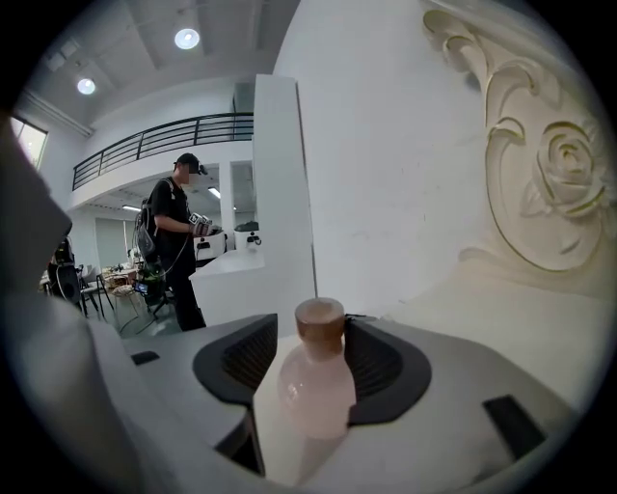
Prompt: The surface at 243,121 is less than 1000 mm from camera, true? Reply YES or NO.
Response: NO

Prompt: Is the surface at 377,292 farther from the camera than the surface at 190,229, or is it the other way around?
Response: The surface at 190,229

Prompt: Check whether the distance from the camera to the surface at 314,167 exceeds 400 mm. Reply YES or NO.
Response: YES

